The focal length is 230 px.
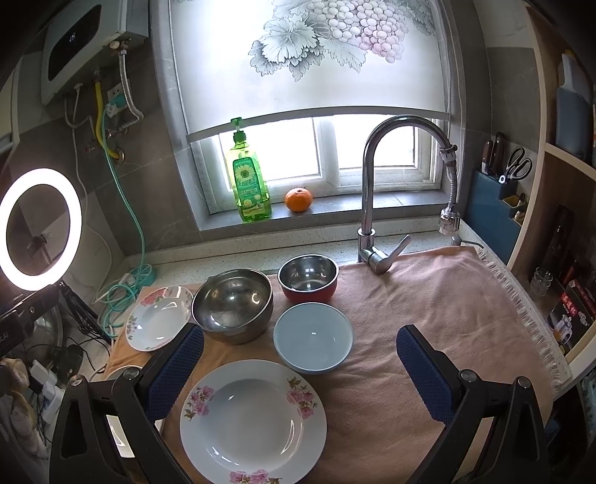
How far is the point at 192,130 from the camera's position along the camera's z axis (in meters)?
0.51

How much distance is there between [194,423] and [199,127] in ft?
2.16

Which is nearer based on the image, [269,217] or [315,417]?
[315,417]

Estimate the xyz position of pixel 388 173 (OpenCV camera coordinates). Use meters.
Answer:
(0.296, -0.285, 0.689)

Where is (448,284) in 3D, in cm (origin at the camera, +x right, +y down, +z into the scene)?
(30.3, 5.2, 39.6)

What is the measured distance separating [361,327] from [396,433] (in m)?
0.19

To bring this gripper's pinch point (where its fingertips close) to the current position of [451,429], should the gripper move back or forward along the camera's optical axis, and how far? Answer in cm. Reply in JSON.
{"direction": "back", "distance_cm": 8.8}

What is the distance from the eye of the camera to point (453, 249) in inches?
18.52

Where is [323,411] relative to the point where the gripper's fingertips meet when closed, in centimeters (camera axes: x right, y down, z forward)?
(2.8, 15.4, 11.2)

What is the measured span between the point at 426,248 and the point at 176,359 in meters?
0.63

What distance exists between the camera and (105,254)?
0.57 metres

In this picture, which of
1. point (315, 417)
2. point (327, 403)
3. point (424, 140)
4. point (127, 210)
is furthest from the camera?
point (424, 140)

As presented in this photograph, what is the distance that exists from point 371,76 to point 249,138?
0.40 meters

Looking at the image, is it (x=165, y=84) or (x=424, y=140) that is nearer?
(x=165, y=84)

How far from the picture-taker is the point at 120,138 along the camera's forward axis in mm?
429

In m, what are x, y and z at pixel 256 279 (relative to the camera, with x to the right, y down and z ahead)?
(-0.078, 0.038, 0.407)

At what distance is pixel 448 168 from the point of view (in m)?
0.35

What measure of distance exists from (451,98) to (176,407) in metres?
0.95

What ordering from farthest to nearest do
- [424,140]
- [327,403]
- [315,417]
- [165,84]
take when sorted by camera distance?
1. [424,140]
2. [165,84]
3. [327,403]
4. [315,417]

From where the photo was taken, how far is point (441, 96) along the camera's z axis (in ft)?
1.48

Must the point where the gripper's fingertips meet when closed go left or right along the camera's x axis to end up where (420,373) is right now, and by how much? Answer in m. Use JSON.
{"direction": "right", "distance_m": 0.051}

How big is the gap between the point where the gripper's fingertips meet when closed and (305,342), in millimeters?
210

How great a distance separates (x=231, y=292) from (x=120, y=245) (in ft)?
1.90

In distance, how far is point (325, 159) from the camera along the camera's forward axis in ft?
2.09

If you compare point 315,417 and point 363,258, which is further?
point 363,258

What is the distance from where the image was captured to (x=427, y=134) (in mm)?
600

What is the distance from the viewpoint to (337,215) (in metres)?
0.61
